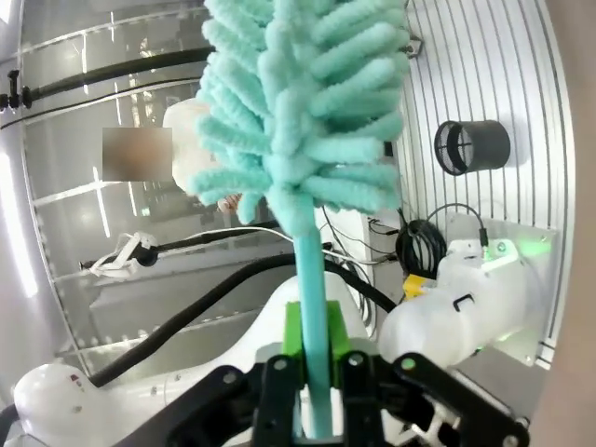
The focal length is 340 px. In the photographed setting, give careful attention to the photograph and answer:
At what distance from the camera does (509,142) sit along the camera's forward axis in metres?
0.431

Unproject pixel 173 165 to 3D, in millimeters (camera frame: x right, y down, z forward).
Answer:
(-532, -279, 1342)

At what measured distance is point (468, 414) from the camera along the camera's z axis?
0.079m

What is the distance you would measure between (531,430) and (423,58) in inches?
25.51

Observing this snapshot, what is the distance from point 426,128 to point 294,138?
0.583 metres

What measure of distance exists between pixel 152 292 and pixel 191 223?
627 mm

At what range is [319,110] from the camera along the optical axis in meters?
0.111

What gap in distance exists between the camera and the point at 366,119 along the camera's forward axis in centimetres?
11.7

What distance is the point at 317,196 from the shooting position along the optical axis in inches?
4.79

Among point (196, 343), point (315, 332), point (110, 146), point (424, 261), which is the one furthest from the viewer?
point (196, 343)

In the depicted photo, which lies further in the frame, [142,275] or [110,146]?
[142,275]

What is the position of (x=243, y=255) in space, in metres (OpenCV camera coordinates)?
(-0.431, 0.198, 2.599)

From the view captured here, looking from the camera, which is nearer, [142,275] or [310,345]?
[310,345]

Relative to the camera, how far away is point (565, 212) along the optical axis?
0.358 m

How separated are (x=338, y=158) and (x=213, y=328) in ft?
8.609

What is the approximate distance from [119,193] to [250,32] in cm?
240.0

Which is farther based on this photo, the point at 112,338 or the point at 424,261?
the point at 112,338

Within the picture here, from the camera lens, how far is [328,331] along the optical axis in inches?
4.97

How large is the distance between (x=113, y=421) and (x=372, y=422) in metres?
0.352

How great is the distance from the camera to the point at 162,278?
2400mm

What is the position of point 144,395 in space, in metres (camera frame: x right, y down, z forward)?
(-0.178, 0.191, 0.327)

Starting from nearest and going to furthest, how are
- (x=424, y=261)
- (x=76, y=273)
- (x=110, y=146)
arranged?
(x=424, y=261) < (x=110, y=146) < (x=76, y=273)

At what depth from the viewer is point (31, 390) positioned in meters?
0.239
